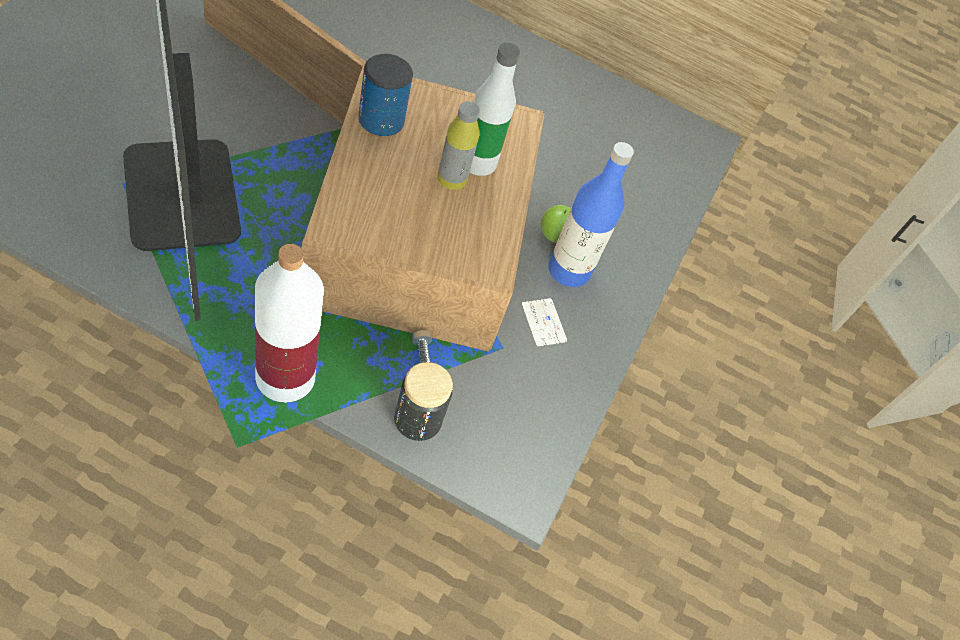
range to the jar at pixel (423, 401): 4.4 feet
farther item, the surface at (253, 20) vs the bottle at pixel (287, 326): the surface at (253, 20)
lens-to-surface at (395, 225) distance: 4.7 feet
distance the can at pixel (385, 94) to the jar at pixel (423, 401): 1.5 feet
the surface at (206, 168) camera depth: 5.3 feet
